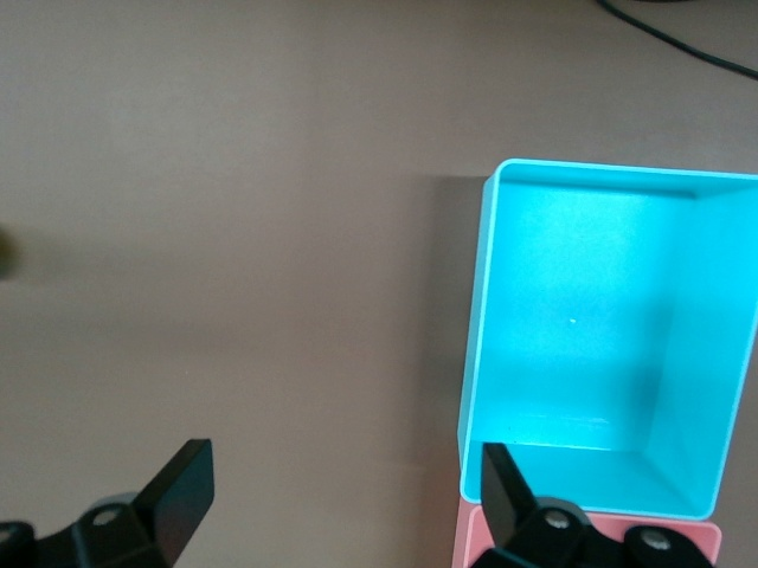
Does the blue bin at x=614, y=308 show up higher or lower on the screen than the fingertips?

higher

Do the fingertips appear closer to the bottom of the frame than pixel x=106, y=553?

no

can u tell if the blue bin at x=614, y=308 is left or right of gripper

right

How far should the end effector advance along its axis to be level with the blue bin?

33.4 cm

